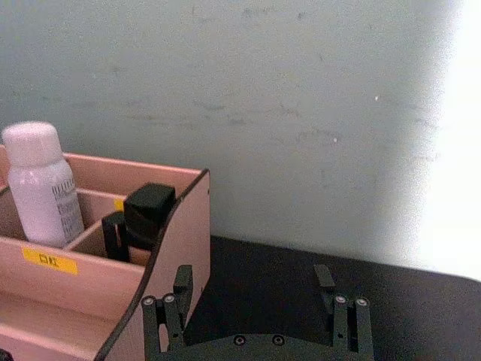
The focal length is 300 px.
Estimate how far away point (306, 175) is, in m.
0.38
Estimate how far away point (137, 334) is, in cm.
19.3
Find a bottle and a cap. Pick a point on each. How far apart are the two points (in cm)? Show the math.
Bottle: pixel (40, 177), depth ≈ 22.3 cm
Cap: pixel (31, 142), depth ≈ 21.3 cm
Offset in the image plane ≈ 2.5 cm
Depth offset = 22.3 - 21.3 = 1.0 cm
Straight-line distance = √(offset in the image plane² + depth offset²) = √(2.5² + 1.0²) = 2.7 cm
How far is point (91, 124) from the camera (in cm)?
41.8
